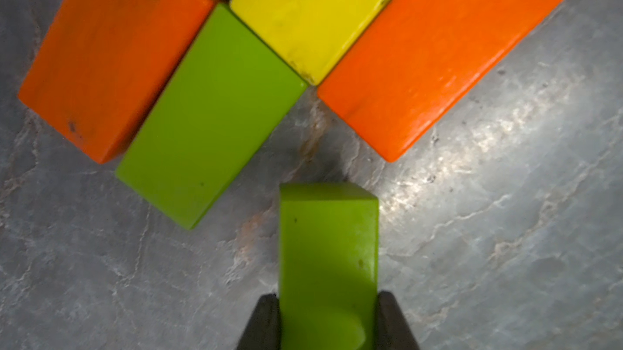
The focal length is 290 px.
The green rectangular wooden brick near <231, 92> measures 0.03 meters across.
